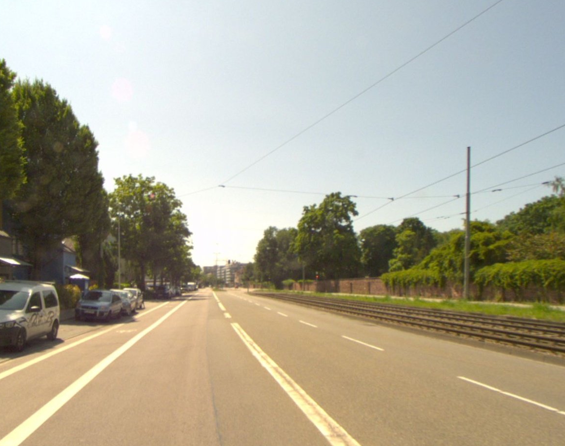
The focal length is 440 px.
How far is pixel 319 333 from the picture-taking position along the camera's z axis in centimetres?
1400

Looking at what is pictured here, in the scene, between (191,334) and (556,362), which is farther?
(191,334)

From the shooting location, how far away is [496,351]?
11.9 m

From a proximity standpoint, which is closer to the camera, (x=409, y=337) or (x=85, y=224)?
(x=409, y=337)

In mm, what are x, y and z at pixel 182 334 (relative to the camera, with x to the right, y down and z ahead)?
(-3178, 3447, 13284)

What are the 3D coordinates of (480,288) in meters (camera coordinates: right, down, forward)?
(13.89, 5.10, 36.78)

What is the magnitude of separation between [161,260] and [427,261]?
34138 millimetres

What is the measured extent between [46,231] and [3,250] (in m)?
4.78

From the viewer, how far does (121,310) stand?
21921mm

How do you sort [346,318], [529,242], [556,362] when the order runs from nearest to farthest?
[556,362], [346,318], [529,242]

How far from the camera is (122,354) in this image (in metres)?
10.2

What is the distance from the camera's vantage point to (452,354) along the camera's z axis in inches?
428

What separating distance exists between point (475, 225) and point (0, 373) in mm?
37631

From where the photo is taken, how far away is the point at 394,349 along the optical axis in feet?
36.8

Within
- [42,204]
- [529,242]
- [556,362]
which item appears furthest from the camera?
[529,242]

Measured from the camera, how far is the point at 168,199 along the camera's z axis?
55068mm

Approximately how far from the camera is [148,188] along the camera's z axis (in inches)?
2017

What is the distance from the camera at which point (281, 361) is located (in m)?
8.70

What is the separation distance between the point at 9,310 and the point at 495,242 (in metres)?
34.0

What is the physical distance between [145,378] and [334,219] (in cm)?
7328

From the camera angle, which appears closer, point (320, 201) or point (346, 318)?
point (346, 318)

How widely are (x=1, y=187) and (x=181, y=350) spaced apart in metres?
10.3

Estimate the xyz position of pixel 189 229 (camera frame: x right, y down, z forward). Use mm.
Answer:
(-14530, 889, 66385)
